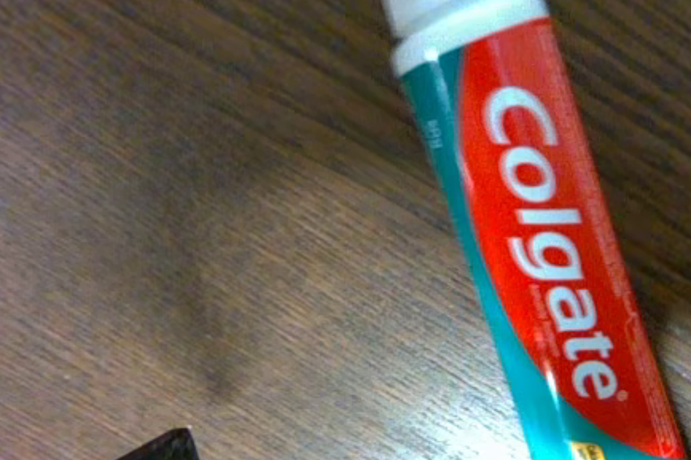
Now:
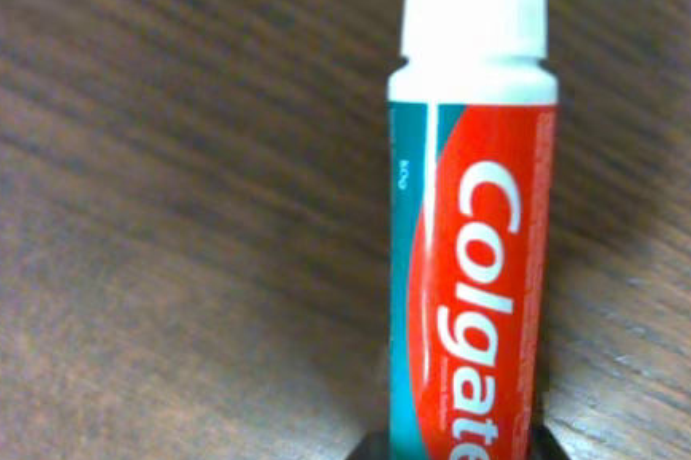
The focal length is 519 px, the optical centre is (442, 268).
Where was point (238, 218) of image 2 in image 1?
[376, 133]
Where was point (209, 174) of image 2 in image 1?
[355, 88]
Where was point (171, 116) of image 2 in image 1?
[327, 30]
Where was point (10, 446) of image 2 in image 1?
[143, 336]
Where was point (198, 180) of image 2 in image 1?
[344, 93]
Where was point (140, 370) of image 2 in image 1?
[267, 275]
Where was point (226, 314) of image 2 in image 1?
[354, 227]
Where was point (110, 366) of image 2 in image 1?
[240, 269]
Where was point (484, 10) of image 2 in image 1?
out of view
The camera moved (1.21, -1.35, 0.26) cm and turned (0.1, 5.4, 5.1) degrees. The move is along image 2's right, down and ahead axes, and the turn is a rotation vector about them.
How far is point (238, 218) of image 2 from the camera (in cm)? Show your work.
Match in image 1: (376, 133)
Lens distortion: small
With the camera's turn undone = (376, 133) rotated by (-0.1, -5.4, -5.1) degrees = (314, 140)
Parallax in y = 140 − 218 = -78 px
Pixels from centre = 140 − 268 = -128 px
Depth = (focal length × move down − pixels from centre × move ahead) / parallax = (519 × (-1.35) − (-128) × 0.26) / (-78) = (-700.65 − (-33.28)) / (-78) = -667.37 / (-78) = 8.6 cm
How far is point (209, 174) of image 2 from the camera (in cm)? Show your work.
Match in image 1: (355, 88)
Lens distortion: small
With the camera's turn undone = (355, 88) rotated by (-0.1, -5.4, -5.1) degrees = (288, 96)
Parallax in x = 288 − 209 = 79 px
Pixels from centre = 288 − 442 = -154 px
Depth = (focal length × move right − pixels from centre × move ahead) / parallax = (519 × 1.21 − (-154) × 0.26) / 79 = (627.99 − (-40.04)) / 79 = 668.03 / 79 = 8.5 cm
